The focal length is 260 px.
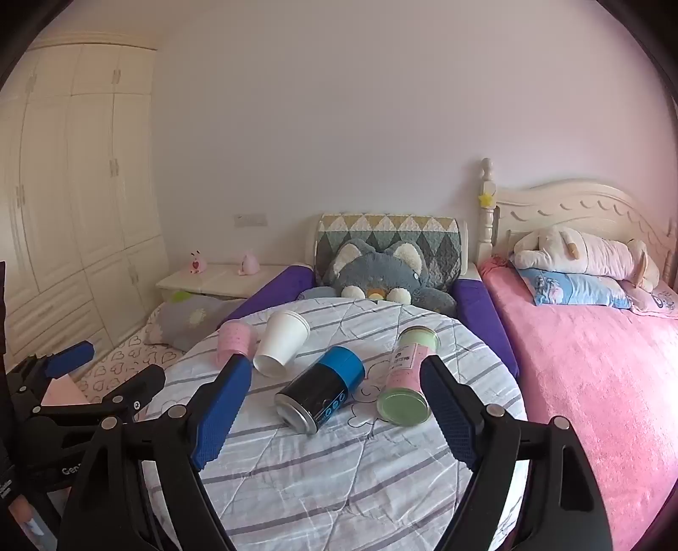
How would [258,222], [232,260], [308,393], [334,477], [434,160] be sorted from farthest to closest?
[232,260] > [258,222] > [434,160] > [308,393] > [334,477]

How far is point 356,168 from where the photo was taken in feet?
3.917

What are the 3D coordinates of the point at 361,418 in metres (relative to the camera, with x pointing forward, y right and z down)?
(0.294, 0.034, 0.158)

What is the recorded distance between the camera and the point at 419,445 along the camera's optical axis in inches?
9.69

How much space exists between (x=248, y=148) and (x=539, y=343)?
5.395 ft

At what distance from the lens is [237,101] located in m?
1.195

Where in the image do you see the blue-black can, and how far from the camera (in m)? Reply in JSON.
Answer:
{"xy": [322, 388], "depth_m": 0.281}

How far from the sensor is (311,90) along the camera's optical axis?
3.518 ft

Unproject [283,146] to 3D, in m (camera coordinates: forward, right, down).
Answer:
(1.248, -0.276, -0.785)

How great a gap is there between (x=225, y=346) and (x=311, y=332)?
16.8 centimetres

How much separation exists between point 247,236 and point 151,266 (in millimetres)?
937

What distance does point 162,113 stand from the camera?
53.03 inches

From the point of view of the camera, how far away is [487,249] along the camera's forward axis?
1099 millimetres

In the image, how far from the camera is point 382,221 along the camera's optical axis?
3.836 ft

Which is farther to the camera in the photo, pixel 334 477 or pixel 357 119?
pixel 357 119

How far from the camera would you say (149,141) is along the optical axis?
1443 millimetres

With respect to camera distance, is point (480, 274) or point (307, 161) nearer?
point (480, 274)

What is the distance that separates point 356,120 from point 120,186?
5.514 feet
